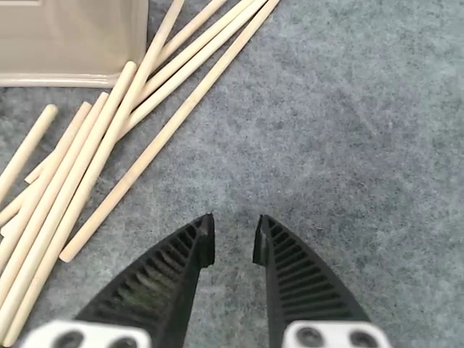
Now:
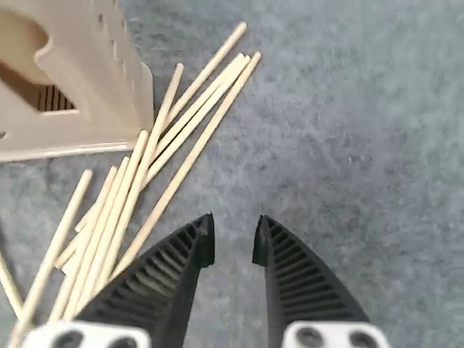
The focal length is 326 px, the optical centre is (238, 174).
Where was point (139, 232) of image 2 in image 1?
[113, 189]
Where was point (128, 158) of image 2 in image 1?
[105, 97]
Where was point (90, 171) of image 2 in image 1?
[54, 108]
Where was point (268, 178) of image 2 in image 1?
[286, 138]
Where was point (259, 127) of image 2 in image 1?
[278, 76]
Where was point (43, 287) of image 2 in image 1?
out of view
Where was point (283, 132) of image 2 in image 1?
[308, 84]
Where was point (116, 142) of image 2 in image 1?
[93, 74]
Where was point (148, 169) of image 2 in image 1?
[132, 113]
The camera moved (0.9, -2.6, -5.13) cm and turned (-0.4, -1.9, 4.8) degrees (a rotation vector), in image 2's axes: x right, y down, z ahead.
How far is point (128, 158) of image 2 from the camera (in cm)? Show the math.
Match in image 1: (105, 97)
Lens distortion: small
Without the rotation = (105, 97) rotated by (0.4, 1.9, -4.8) degrees = (111, 106)
Parallax in y = 106 - 158 = -52 px
Pixels from centre = 106 - 174 = -68 px
Depth = (focal length × move down - pixels from centre × move ahead) / parallax = (326 × (-2.6) - (-68) × (-5.13)) / (-52) = (-847.6 - 348.84) / (-52) = -1196.44 / (-52) = 23.0 cm
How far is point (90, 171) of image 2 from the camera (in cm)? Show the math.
Match in image 1: (54, 108)
Lens distortion: small
Without the rotation = (54, 108) rotated by (0.4, 1.9, -4.8) degrees = (63, 122)
Parallax in y = 122 - 171 = -49 px
Pixels from centre = 122 - 174 = -52 px
Depth = (focal length × move down - pixels from centre × move ahead) / parallax = (326 × (-2.6) - (-52) × (-5.13)) / (-49) = (-847.6 - 266.76) / (-49) = -1114.36 / (-49) = 22.7 cm
